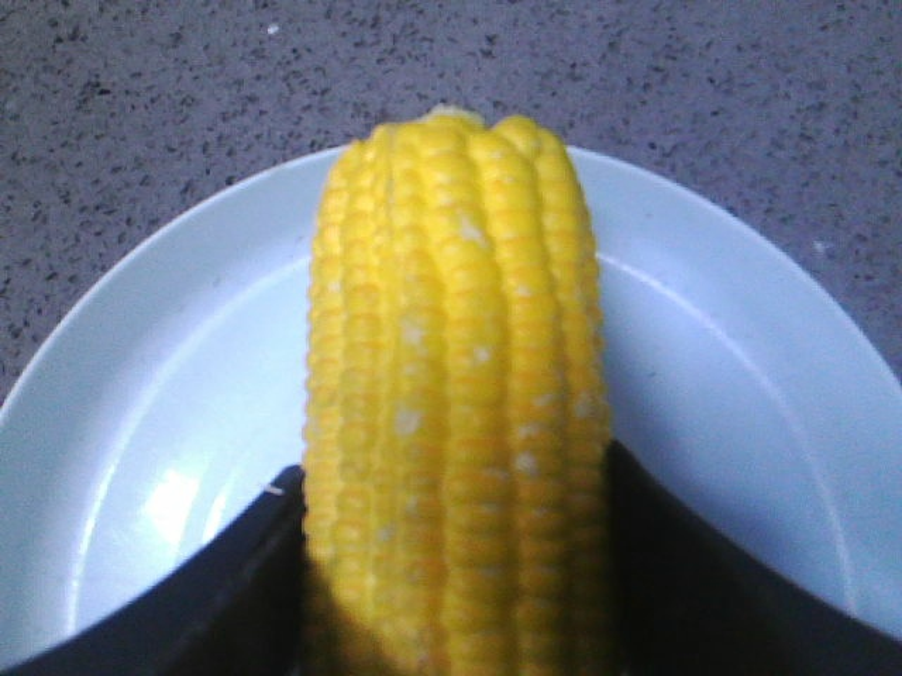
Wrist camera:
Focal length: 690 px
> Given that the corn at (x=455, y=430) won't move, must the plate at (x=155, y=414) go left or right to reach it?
right
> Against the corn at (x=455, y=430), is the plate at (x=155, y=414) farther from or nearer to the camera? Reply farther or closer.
farther
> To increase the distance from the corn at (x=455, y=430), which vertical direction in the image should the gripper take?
down
